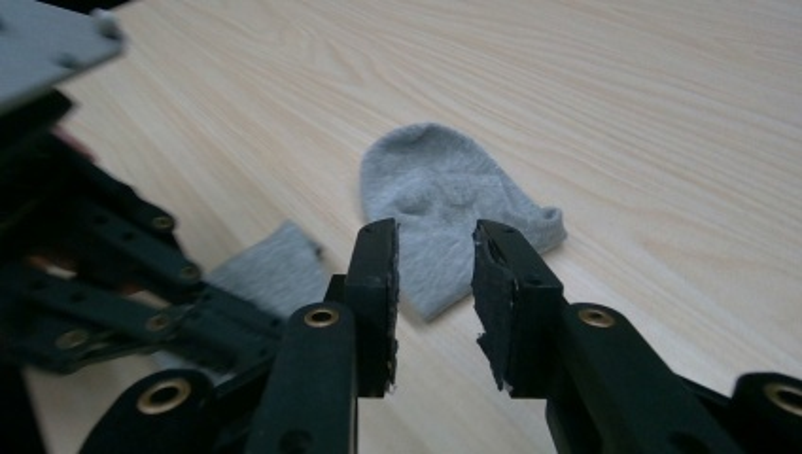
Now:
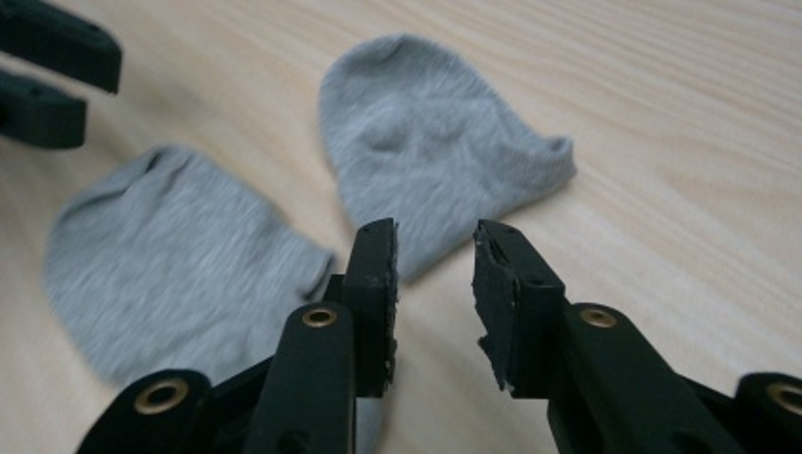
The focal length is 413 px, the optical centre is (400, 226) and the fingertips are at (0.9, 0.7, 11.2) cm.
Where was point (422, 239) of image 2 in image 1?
[442, 285]
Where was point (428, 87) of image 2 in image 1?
[448, 164]
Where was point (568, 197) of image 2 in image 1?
[560, 256]
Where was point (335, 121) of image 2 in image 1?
[373, 188]
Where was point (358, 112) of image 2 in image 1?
[391, 182]
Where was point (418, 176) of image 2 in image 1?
[439, 235]
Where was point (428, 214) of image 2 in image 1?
[446, 265]
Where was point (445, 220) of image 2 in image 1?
[460, 270]
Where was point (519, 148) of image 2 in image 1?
[520, 215]
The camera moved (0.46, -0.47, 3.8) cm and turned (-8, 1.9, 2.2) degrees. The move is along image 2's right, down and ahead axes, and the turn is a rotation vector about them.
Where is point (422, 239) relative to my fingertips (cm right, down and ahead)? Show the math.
Same point in image 1: (442, 285)
Lens distortion: small
Without the rotation = (442, 285) rotated by (8, -1.9, -2.2) degrees = (429, 225)
Parallax in y = 225 − 239 = -14 px
Pixels from centre = 225 − 226 = -1 px
Depth = (focal length × move down − pixels from centre × move ahead) / parallax = (413 × (-0.47) − (-1) × 3.8) / (-14) = (-194.11 − (-3.8)) / (-14) = -190.31 / (-14) = 13.6 cm
Right of the camera = (x − centre x) × depth / focal length = (422 − 400) × 13.6 / 413 = 0.7 cm
Down from the camera = (y − centre y) × depth / focal length = (239 − 226) × 13.6 / 413 = 0.4 cm
Offset = (right, down, depth) − fingertips = (0.7, 0.4, 13.6) − (0.9, 0.7, 11.2) = (-0.2, -0.3, 2.4) cm
Is that point where the fingertips would close? no
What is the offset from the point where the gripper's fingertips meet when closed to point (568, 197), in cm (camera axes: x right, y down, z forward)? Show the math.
Same point in image 1: (560, 256)
Lens distortion: small
Without the rotation = (560, 256) rotated by (8, -1.9, -2.2) degrees = (544, 192)
Parallax in x = 544 − 568 = -24 px
Pixels from centre = 544 − 400 = 144 px
Depth = (focal length × move right − pixels from centre × move ahead) / parallax = (413 × 0.46 − 144 × 3.8) / (-24) = (189.98 − 547.2) / (-24) = -357.22 / (-24) = 14.9 cm
Right of the camera = (x − centre x) × depth / focal length = (568 − 400) × 14.9 / 413 = 6.1 cm
Down from the camera = (y − centre y) × depth / focal length = (197 − 226) × 14.9 / 413 = -1.0 cm
Offset = (right, down, depth) − fingertips = (6.1, -1.0, 14.9) − (0.9, 0.7, 11.2) = (5.2, -1.7, 3.7) cm
Is that point where the fingertips would close? no
